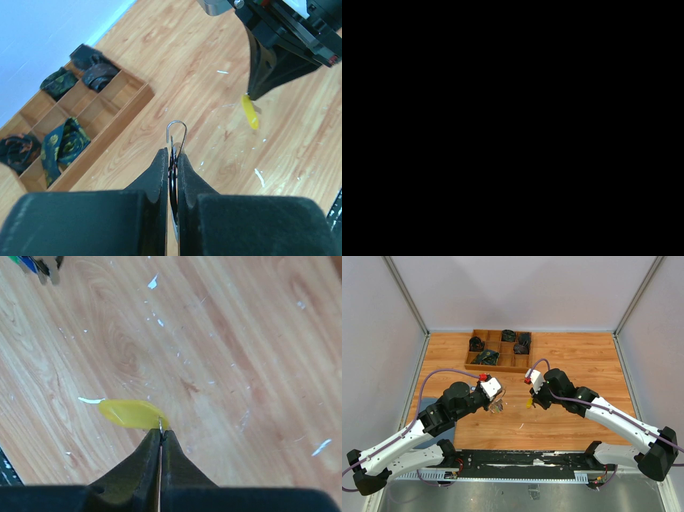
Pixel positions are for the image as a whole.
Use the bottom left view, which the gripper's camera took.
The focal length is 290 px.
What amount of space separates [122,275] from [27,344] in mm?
122

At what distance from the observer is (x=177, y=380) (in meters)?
0.31

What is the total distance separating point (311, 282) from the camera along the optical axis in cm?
31.4

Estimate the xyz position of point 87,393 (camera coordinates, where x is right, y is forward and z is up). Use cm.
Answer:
(-8.7, 30.5, -1.0)

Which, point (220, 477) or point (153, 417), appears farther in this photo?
point (220, 477)

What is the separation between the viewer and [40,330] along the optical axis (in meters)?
0.30

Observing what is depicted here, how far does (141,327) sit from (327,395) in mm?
214

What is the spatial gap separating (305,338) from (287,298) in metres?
0.05

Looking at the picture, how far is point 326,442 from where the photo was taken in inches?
12.22

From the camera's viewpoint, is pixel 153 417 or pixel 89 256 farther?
pixel 89 256

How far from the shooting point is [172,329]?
0.31 m

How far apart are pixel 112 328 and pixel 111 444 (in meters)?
0.12

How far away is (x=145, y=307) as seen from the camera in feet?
1.01

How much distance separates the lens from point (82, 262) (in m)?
0.31

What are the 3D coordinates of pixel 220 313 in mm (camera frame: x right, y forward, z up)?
(53, 311, 74)

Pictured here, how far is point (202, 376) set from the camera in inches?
12.14
